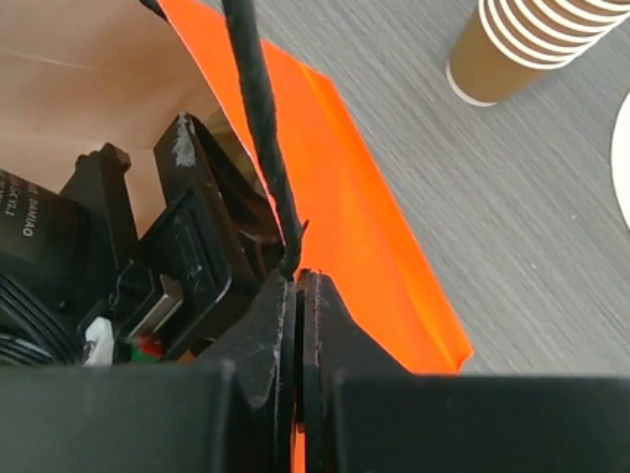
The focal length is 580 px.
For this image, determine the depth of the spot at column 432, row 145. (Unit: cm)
49
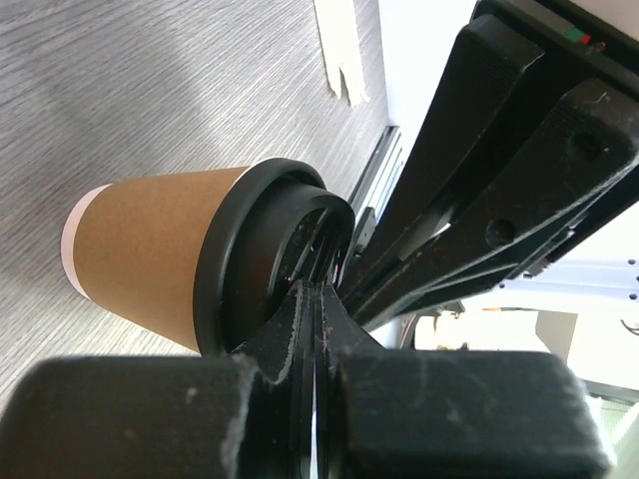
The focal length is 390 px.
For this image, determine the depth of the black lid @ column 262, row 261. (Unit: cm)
12
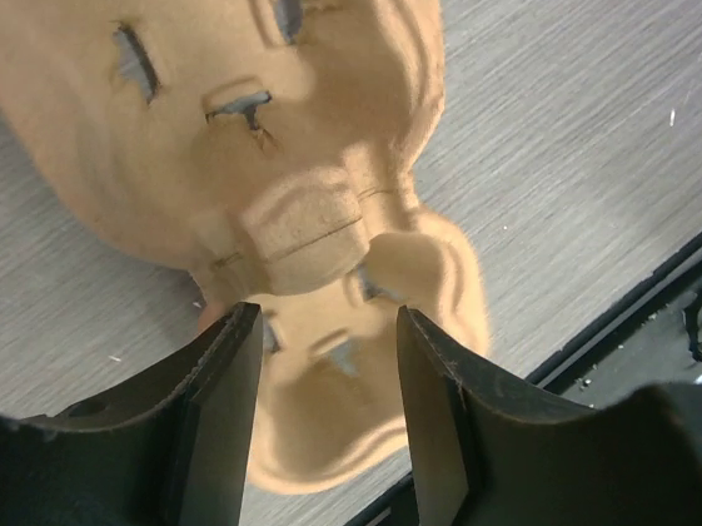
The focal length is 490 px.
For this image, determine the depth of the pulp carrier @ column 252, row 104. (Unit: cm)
15
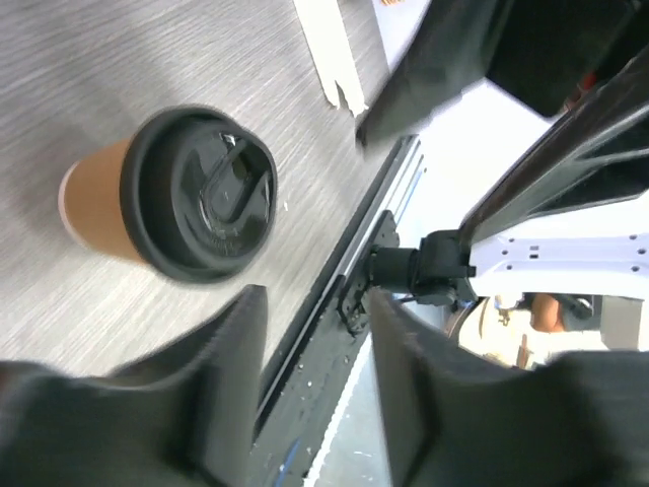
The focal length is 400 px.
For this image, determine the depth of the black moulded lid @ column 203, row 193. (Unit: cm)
18
